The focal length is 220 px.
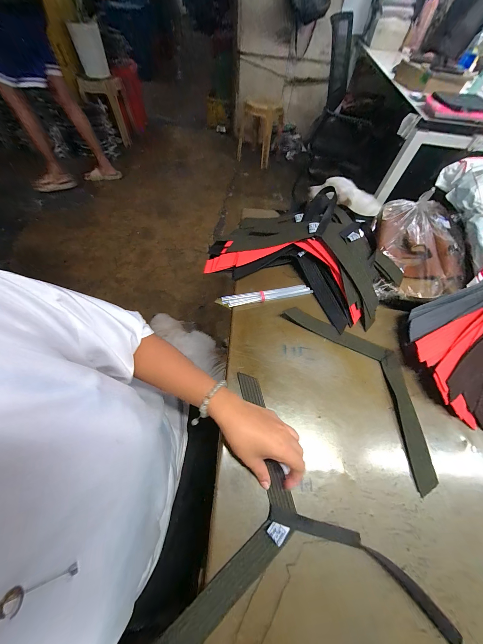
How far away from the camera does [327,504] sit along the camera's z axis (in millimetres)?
308

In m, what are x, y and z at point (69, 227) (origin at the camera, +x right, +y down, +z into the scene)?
(-1.238, -0.684, 1.611)

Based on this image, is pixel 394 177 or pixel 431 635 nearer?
pixel 431 635

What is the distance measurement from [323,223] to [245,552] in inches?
21.69

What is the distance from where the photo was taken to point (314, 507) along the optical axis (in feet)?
1.000

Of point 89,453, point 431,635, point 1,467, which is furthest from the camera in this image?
point 431,635

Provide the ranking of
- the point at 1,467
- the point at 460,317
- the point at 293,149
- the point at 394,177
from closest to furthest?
the point at 1,467, the point at 460,317, the point at 394,177, the point at 293,149

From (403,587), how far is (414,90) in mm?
1718

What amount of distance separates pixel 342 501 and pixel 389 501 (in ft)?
0.218

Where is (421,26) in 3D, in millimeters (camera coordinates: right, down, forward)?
(1178, -1927, 1460)

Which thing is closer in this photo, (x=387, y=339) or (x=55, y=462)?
(x=55, y=462)

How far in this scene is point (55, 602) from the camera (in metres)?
0.160

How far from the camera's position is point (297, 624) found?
0.834ft

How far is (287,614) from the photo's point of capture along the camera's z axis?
0.257 metres

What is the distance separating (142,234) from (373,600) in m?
2.026

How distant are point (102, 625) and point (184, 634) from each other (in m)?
0.122

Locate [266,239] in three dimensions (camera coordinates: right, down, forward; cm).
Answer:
(5.7, -18.6, 50.3)

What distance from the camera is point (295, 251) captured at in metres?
0.491

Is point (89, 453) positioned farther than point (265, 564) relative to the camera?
No

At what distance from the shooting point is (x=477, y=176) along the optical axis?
46.5 centimetres

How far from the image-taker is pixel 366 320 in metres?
0.449

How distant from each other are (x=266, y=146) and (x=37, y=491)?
278.8cm

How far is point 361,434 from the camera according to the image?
1.167 ft
